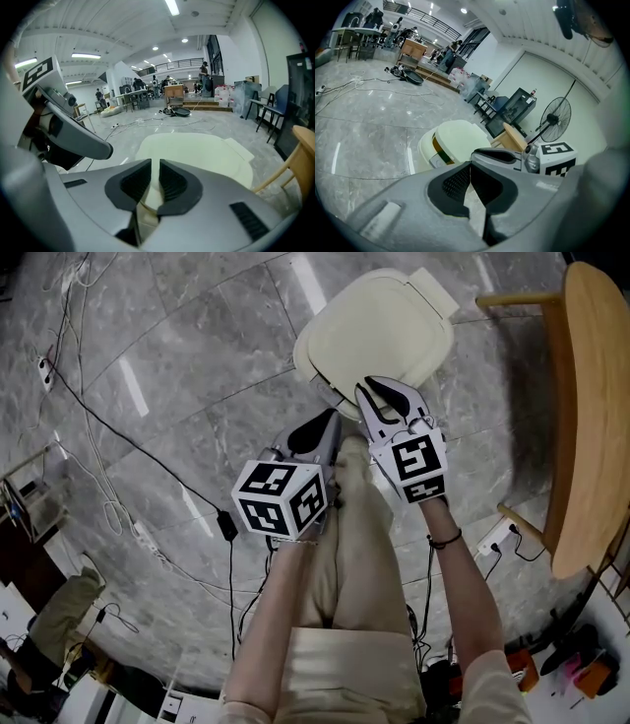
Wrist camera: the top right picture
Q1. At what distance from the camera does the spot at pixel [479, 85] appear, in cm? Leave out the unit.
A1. 192.8

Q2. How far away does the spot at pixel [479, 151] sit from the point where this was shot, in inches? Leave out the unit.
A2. 6.4

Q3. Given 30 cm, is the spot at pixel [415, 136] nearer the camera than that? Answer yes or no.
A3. No

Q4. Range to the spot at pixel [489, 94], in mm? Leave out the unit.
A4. 2069

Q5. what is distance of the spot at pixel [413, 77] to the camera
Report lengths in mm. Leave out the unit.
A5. 1094

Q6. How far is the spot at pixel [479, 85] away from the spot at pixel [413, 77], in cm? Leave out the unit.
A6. 160.0

